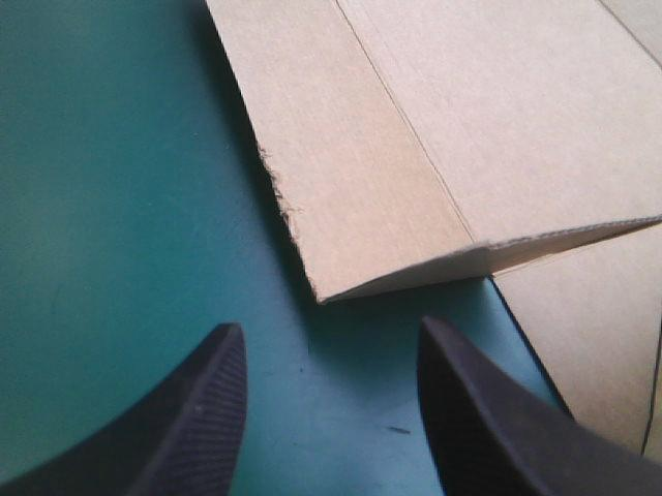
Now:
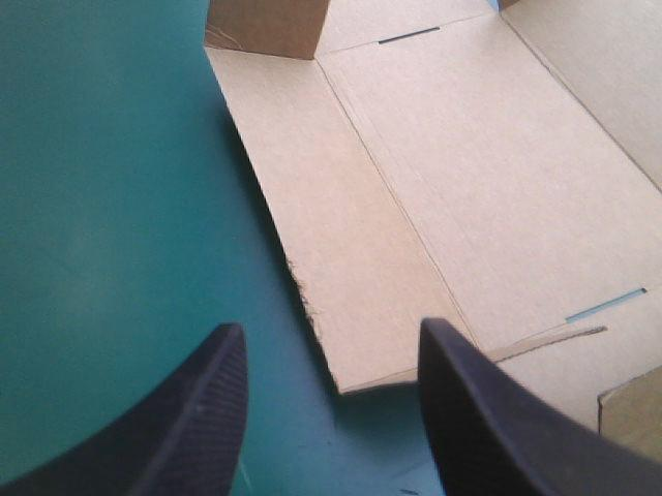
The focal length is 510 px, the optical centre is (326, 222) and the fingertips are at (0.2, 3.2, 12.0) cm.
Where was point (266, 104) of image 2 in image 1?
out of view
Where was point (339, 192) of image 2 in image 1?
[327, 83]
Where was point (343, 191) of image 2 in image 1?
[332, 82]
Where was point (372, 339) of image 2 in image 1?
[361, 244]
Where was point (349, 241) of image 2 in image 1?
[337, 135]
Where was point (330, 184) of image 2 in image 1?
[316, 72]
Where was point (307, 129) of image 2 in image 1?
[292, 12]
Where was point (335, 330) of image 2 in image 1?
[316, 230]
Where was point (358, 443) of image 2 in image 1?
[337, 371]
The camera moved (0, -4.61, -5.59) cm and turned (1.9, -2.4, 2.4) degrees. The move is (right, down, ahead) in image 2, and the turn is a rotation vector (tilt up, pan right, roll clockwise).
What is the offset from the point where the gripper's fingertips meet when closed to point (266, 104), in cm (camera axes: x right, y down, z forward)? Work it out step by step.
Same point in image 1: out of view, so can't triangulate
Estimated depth ≈ 35.2 cm
Right of the camera = (x - centre x) × depth / focal length = (266 - 326) × 35.2 / 510 = -4.1 cm
Down from the camera = (y - centre y) × depth / focal length = (104 - 222) × 35.2 / 510 = -8.1 cm
Offset = (right, down, depth) - fingertips = (-4.1, -8.1, 35.2) - (0.2, 3.2, 12.0) = (-4.3, -11.3, 23.2) cm
Between the fingers? no
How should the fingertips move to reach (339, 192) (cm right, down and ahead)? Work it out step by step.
Same point in image 1: (327, 83)
Lens distortion: small
Without the rotation = (327, 83) rotated by (-1.9, 2.4, -2.4) degrees = (343, 101)
Parallax in y = 101 - 192 = -91 px
Pixels from centre = 101 - 222 = -121 px
Depth = (focal length × move down - pixels from centre × move ahead) / parallax = (510 × (-4.61) - (-121) × (-5.59)) / (-91) = (-2351.1 - 676.39) / (-91) = -3027.49 / (-91) = 33.3 cm
Right of the camera = (x - centre x) × depth / focal length = (339 - 326) × 33.3 / 510 = 0.8 cm
Down from the camera = (y - centre y) × depth / focal length = (192 - 222) × 33.3 / 510 = -2.0 cm
Offset = (right, down, depth) - fingertips = (0.8, -2.0, 33.3) - (0.2, 3.2, 12.0) = (0.6, -5.2, 21.3) cm
Between the fingers? no
